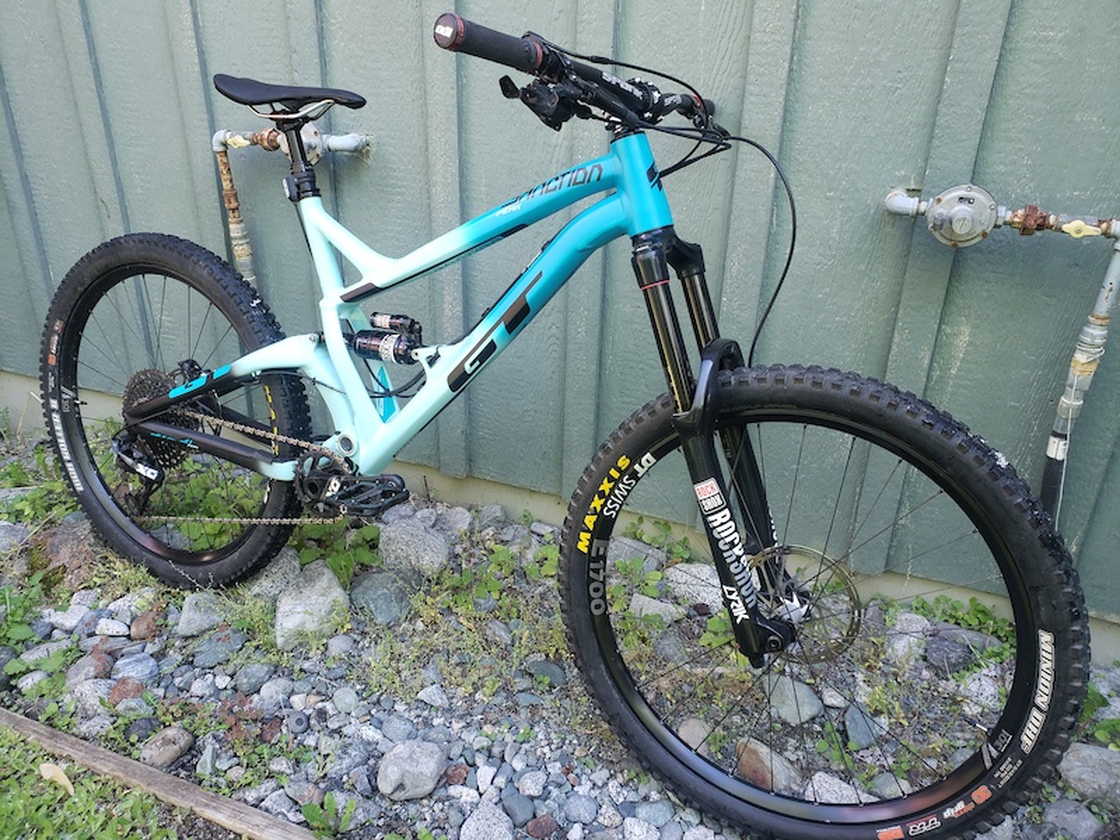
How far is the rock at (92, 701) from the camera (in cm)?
146.2
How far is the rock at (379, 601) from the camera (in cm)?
165.0
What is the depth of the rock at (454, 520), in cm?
190.0
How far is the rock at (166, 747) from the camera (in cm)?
133.7
